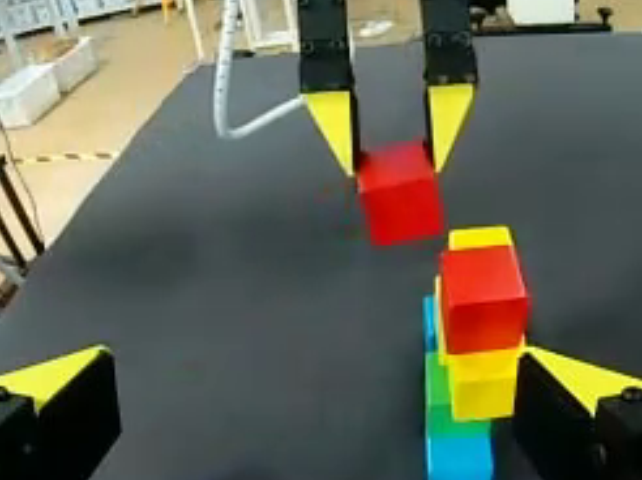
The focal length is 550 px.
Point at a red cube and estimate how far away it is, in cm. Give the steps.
Position in the image: (397, 176)
Opposite edges: (391, 148), (407, 241)
Apparent size = √((407 − 391)² + (241 − 148)²) = 94 px
True size ≈ 3.9 cm
Distance = focal length × true size ÷ apparent size = 550 × 3.9 ÷ 94 = 22.8 cm
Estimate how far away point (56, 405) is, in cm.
7.6
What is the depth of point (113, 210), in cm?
49.1
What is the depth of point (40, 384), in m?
0.079
